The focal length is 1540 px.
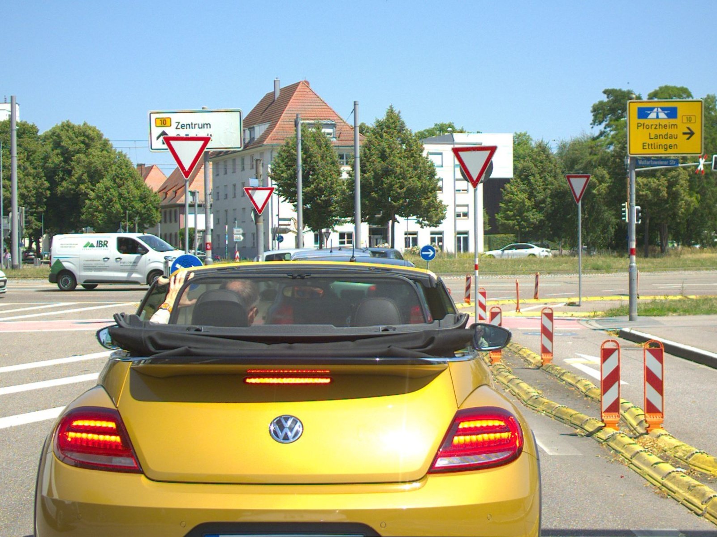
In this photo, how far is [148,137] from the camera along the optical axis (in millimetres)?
30075

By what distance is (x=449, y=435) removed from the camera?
5079 millimetres

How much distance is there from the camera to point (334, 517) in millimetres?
4829

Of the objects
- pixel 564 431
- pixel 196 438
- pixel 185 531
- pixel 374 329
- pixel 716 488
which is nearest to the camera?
pixel 185 531

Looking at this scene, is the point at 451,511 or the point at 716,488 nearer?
the point at 451,511

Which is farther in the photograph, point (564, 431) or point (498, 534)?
point (564, 431)

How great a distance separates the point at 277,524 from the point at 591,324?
25461 mm

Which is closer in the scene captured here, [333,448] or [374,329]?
[333,448]

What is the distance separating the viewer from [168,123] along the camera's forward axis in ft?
99.1

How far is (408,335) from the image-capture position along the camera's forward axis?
6294 mm

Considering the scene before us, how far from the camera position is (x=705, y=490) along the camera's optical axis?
9.09 metres

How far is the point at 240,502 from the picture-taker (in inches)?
193

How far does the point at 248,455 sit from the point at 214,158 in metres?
21.2

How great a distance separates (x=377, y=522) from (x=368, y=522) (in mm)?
95

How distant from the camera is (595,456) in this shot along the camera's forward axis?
11268 mm

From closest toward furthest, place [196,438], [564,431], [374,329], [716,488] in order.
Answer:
[196,438], [374,329], [716,488], [564,431]

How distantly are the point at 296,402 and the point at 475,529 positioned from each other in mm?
727

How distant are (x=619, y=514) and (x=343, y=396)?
4.05 metres

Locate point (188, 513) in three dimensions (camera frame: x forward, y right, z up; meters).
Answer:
(4.86, -0.54, -0.77)

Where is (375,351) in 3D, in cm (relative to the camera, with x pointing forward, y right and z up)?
(538, 6, -29)

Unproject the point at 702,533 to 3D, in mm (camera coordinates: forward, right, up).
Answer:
(8197, 1840, -1408)

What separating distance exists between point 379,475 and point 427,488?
0.16m

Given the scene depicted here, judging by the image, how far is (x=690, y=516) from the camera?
8.80m
